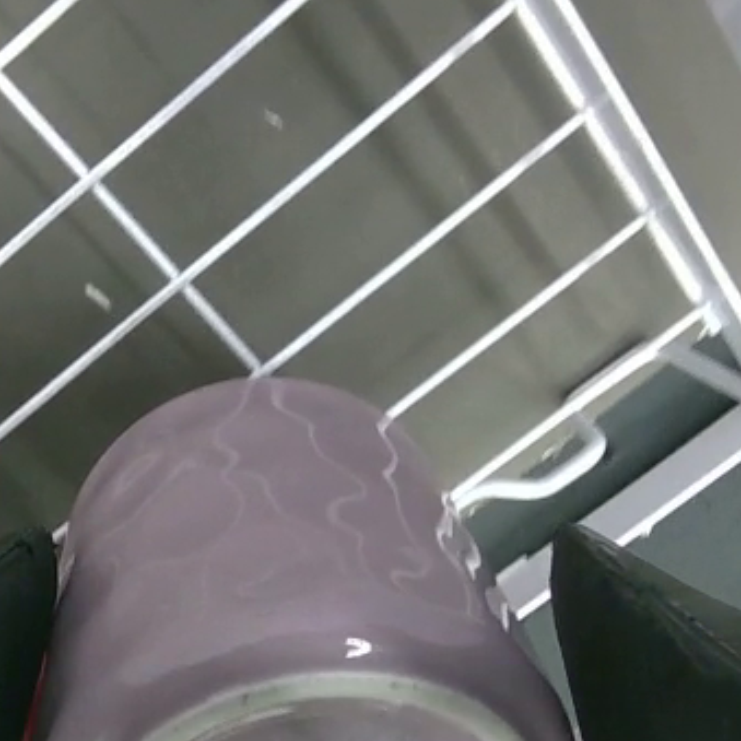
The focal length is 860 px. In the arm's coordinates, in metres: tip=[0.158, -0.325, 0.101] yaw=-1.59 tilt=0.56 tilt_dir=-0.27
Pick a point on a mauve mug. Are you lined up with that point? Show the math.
Mauve mug: pixel (283, 659)
Going straight down, the gripper lands at: (298, 548)
Offset right in the picture ≈ -0.007 m
Offset up in the picture ≈ 0.006 m (measured parallel to the ground, though from here the point appears below the landing spot)
Picture right, in the arm's axes = (cos(yaw), sin(yaw)) = (cos(-1.59), sin(-1.59)) = (-0.019, -1.000)
Picture up, in the arm's axes = (-sin(yaw), cos(yaw)) = (1.000, -0.019)
Move = offset right × picture right + offset up × picture up = -0.007 × (-0.019, -1.000) + 0.006 × (1.000, -0.019) = (0.006, 0.007) m
New position = tip + move = (0.158, -0.325) + (0.006, 0.007) = (0.164, -0.318) m
Length of the move = √(0.006² + 0.007²) = 0.009 m
Lined up (within 0.02 m)? 0.009 < 0.02, so yes
